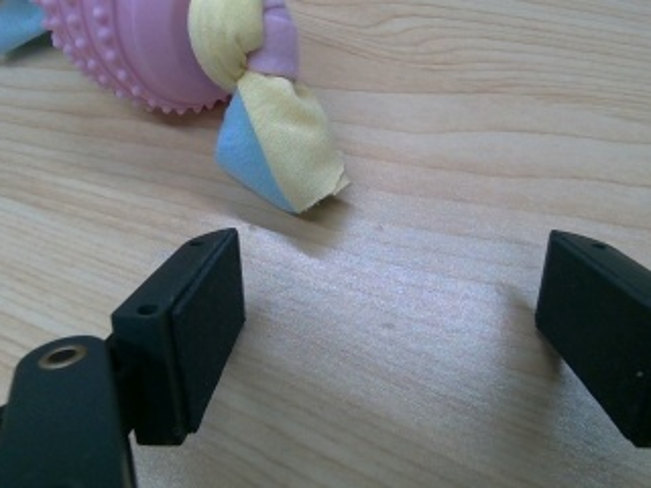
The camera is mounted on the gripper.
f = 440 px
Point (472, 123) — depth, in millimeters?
Roughly 130 mm from the viewpoint.
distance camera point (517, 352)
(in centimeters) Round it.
10 cm from the camera.
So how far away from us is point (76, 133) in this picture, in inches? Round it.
5 in from the camera.
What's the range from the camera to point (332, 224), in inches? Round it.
Maybe 5 in.
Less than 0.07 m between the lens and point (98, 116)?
no
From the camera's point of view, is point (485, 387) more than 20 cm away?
no
